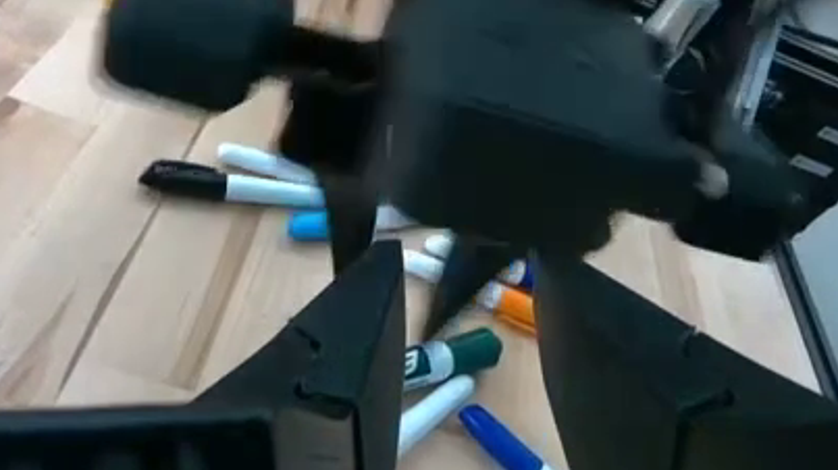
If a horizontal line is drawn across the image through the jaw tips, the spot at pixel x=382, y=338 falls below it.
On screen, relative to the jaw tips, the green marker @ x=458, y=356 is lower.
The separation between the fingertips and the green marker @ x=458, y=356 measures 19.0 cm.
